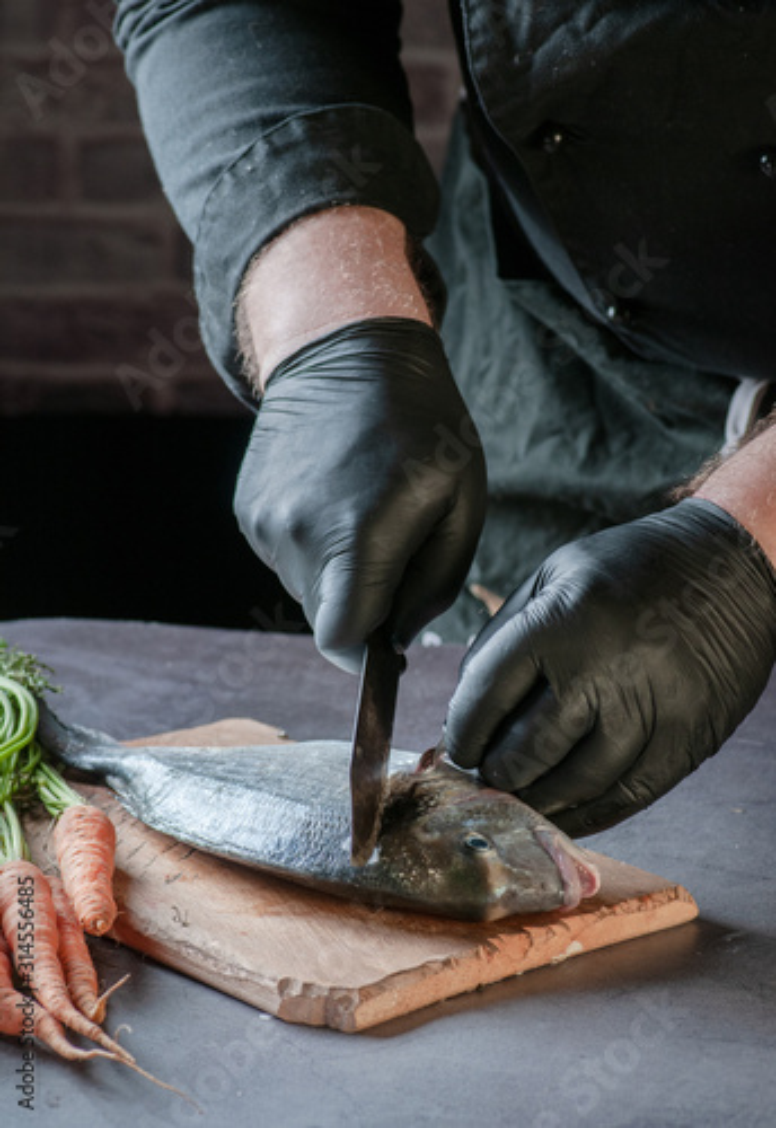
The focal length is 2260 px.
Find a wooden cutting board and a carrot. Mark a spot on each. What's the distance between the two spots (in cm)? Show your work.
Wooden cutting board: at (334, 932), depth ≈ 106.1 cm
Carrot: at (82, 851), depth ≈ 110.3 cm
Offset in the image plane ≈ 12.9 cm
Depth offset = 110.3 - 106.1 = 4.2 cm
Straight-line distance = √(offset in the image plane² + depth offset²) = √(12.9² + 4.2²) = 13.6 cm
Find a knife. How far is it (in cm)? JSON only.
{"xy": [373, 743], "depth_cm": 109.0}
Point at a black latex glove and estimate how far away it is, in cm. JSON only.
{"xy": [366, 481], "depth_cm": 110.7}
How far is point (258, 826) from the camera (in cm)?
111.5
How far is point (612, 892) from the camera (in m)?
1.100
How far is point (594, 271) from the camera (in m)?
1.370
